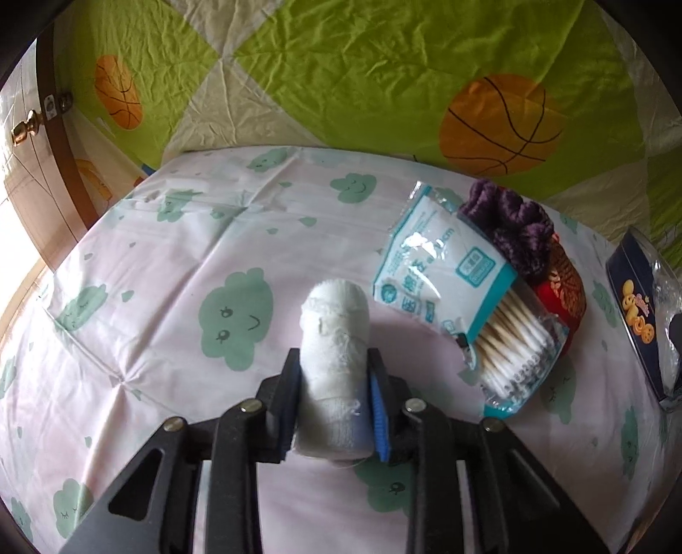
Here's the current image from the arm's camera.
Next: the white gauze roll near (334, 336) or the bedsheet near (170, 255), which is closer to the camera?
A: the white gauze roll
B: the bedsheet
A
So how far away from us is the purple scrunchie near (511, 221) in this picture?
A: 113 mm
B: 66 mm
A
Depth to the swab pack near (460, 298), please.
A: 357 mm
B: 107 mm
C: 195 mm
D: 58 mm
B
For the spot at pixel (322, 515) and the spot at pixel (180, 326), which is farther from the camera?
A: the spot at pixel (180, 326)
B: the spot at pixel (322, 515)
A
Please compare the quilt near (362, 76) and the spot at pixel (253, 488) and say which is nearer to the camera.
A: the spot at pixel (253, 488)
B: the quilt near (362, 76)
A
Which is closer to where the photo was taken from, the spot at pixel (462, 114) or the spot at pixel (447, 389)?
A: the spot at pixel (447, 389)
B: the spot at pixel (462, 114)
A
From where this photo was taken, how far away is the spot at pixel (330, 126)?
A: 440 mm
B: 1280 mm
C: 258 mm
D: 751 mm
C
